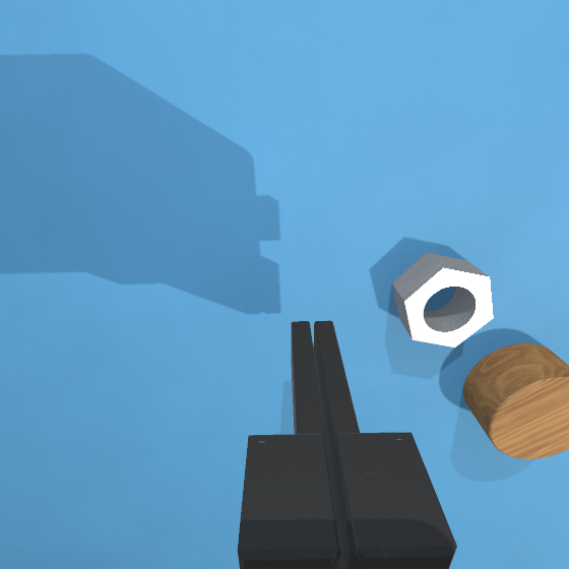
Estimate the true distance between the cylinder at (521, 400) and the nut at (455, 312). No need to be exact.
45 millimetres.

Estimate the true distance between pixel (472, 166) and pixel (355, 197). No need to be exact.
44 millimetres.

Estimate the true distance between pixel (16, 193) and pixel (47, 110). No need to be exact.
34 millimetres.

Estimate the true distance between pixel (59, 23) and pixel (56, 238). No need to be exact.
72 millimetres.

